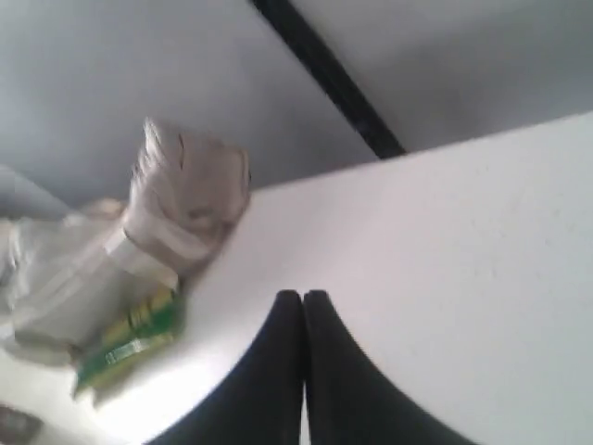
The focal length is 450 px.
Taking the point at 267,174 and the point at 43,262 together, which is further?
the point at 267,174

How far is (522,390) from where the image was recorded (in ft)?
1.159

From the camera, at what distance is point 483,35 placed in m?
0.818

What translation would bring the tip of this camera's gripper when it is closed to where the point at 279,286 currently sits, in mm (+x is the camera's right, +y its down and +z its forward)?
(-22, 78, 477)

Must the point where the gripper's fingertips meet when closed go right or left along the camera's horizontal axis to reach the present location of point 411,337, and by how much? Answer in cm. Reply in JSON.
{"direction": "right", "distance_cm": 10.9}

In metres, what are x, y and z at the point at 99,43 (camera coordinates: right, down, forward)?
(-0.445, -0.362, 1.049)

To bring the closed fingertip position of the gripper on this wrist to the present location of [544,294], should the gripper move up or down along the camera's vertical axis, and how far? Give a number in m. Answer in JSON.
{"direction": "down", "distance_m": 0.046}

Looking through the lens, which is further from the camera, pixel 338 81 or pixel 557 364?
pixel 338 81

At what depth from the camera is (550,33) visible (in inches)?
30.81

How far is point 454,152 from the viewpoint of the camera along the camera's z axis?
55.3 centimetres

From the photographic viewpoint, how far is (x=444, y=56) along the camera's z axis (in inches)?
34.29

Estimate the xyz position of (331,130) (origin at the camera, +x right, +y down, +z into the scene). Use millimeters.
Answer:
(88, -174, 1102)

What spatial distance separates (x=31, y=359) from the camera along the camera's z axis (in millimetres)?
783

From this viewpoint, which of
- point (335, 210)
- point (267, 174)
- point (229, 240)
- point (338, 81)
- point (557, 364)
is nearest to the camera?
point (557, 364)

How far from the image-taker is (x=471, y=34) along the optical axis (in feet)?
2.699

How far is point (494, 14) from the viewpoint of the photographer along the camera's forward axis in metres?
0.783

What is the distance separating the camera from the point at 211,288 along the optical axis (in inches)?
27.01

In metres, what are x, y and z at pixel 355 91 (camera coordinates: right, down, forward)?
(0.133, -0.243, 1.002)

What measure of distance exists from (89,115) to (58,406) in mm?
784

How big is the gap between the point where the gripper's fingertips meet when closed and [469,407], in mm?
312

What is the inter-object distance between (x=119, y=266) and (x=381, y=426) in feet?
2.380

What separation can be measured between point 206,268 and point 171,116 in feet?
1.901

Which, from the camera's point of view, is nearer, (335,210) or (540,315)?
(540,315)

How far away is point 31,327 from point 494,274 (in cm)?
71.1

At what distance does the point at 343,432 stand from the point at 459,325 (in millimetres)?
391

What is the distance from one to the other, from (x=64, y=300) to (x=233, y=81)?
580 mm

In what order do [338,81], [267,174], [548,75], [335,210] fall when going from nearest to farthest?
[335,210] < [548,75] < [338,81] < [267,174]
